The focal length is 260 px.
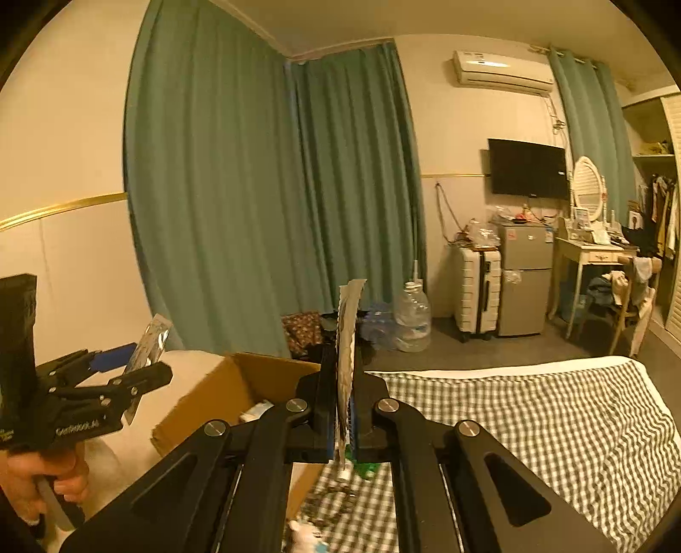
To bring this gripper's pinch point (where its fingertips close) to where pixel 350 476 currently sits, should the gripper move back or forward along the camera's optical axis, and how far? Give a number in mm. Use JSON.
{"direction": "forward", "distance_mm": 218}

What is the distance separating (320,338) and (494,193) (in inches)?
65.73

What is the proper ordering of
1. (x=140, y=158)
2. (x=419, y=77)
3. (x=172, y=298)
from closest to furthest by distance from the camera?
1. (x=140, y=158)
2. (x=172, y=298)
3. (x=419, y=77)

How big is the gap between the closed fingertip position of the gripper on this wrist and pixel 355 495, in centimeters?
34.0

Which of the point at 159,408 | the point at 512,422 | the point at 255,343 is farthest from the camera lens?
the point at 255,343

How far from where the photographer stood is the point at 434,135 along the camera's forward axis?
1651 mm

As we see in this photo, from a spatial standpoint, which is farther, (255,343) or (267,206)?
(267,206)

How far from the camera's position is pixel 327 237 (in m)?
2.141

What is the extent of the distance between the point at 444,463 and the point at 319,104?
234.7 centimetres

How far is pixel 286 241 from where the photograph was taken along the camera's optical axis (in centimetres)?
178.6

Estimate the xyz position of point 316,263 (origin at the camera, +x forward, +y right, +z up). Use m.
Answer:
(2.173, -0.192, 0.189)

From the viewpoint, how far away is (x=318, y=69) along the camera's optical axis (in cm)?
169.3

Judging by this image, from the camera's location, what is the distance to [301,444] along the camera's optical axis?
66mm

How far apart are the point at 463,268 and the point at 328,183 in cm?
122.7

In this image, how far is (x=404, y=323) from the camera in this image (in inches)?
63.32

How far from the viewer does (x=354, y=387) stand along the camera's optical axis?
87 millimetres

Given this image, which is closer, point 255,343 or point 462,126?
point 255,343

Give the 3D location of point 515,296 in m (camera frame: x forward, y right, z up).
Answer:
(1.457, 1.157, -0.071)

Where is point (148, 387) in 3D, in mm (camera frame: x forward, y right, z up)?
(151, -146, -78)

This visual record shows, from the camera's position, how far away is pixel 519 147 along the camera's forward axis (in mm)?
1398

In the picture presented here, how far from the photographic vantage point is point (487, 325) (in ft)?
5.173

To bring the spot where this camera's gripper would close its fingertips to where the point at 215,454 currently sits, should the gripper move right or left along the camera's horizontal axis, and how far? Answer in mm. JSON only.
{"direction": "left", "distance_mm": 34}

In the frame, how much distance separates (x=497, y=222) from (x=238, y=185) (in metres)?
1.641

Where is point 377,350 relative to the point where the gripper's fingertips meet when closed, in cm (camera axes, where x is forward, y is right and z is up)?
(159.1, 25.1, -39.5)

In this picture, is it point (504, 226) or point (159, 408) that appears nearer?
point (159, 408)

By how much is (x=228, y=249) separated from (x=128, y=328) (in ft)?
2.117

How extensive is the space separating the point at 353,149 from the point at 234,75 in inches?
43.58
